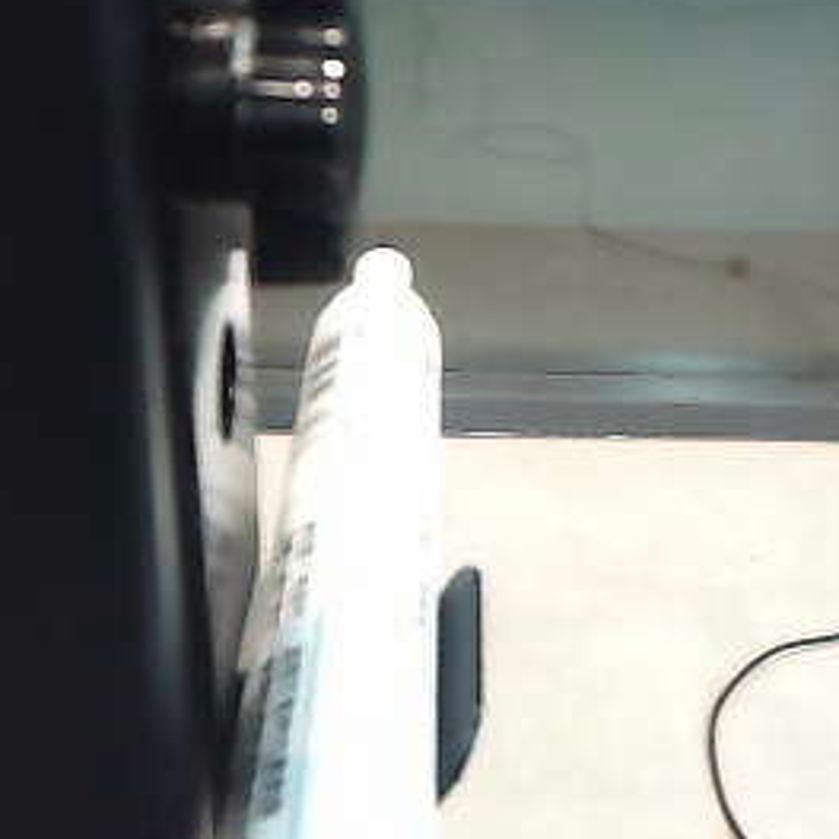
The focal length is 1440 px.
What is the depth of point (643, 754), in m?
1.334
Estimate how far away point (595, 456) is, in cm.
173.5
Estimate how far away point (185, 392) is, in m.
0.092
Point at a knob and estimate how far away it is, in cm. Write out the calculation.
Position in the image: (265, 74)
Edges: (170, 108), (363, 108)
Size in pixels = 363 - 170 = 193 px
Physical size: about 1.2 cm
Distance from the camera = focal length * physical size / size in pixels = 1440 * 1.2 / 193 = 9.0 cm
